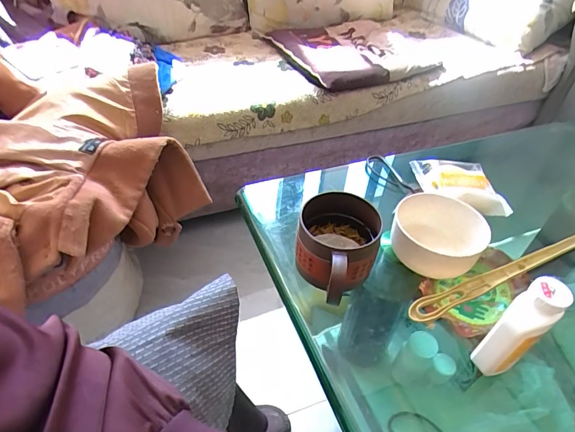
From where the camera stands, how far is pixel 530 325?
1.060 feet

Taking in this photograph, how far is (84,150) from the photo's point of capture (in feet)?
2.10

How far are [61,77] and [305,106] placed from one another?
0.55 meters

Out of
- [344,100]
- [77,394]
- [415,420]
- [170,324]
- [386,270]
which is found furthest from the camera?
[344,100]

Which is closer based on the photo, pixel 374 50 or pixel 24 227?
pixel 24 227

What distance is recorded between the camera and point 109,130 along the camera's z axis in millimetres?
727

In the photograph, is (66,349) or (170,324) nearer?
(66,349)

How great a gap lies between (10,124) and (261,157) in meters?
0.54

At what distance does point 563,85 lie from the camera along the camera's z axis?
1.22 metres

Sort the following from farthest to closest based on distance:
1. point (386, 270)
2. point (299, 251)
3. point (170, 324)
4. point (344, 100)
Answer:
point (344, 100), point (386, 270), point (299, 251), point (170, 324)

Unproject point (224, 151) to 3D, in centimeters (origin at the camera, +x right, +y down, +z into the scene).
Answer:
(-15.4, -15.8, 93.2)

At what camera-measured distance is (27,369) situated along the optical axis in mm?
251

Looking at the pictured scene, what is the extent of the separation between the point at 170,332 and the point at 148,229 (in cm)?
39.7

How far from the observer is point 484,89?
3.769 feet

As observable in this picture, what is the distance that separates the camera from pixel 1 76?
0.72 metres

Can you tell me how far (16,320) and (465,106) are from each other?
1.24 metres

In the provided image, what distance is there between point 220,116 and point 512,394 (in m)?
0.76

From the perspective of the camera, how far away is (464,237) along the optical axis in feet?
1.67

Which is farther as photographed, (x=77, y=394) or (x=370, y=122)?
(x=370, y=122)

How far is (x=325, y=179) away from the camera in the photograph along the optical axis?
0.66 metres

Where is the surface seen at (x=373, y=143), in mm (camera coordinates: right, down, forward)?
(256, -215, 1132)

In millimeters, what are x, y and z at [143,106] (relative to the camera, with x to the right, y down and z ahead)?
(-295, -224, 778)

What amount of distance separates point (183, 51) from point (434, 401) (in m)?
1.06
